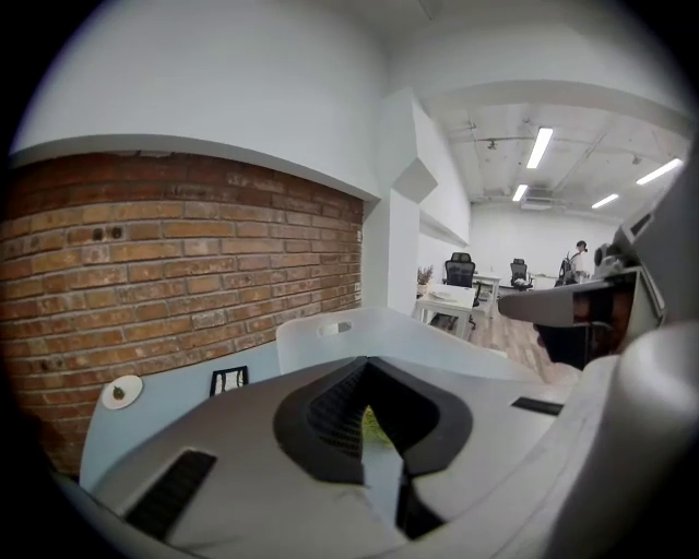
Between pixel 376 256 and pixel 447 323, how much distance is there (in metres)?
2.098

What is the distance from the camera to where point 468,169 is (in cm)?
282.4

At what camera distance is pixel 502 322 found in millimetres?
2244

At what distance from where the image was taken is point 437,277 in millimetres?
2319

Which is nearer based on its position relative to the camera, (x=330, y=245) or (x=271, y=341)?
(x=271, y=341)

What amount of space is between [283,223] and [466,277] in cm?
268.9

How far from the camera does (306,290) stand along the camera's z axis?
2.324 ft

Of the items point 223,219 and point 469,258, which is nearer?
point 223,219

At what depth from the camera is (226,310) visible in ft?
1.512

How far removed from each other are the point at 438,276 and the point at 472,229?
3140mm

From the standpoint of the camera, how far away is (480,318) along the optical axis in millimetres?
2523

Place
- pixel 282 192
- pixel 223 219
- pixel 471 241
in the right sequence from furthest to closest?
pixel 471 241, pixel 282 192, pixel 223 219

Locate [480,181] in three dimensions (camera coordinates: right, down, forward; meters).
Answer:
(2.960, -2.304, 3.227)

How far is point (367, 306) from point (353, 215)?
0.538 metres

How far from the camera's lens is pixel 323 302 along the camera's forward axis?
2.602 ft

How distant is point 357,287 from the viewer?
3.201 feet

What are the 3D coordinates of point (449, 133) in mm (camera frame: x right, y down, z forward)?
(1360, -2164, 1871)

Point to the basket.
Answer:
(327,332)
